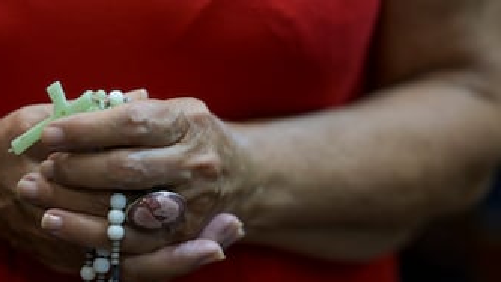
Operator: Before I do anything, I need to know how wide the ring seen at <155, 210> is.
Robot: 19 mm
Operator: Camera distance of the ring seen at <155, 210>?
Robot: 806 mm
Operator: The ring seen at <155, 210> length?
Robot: 29 mm
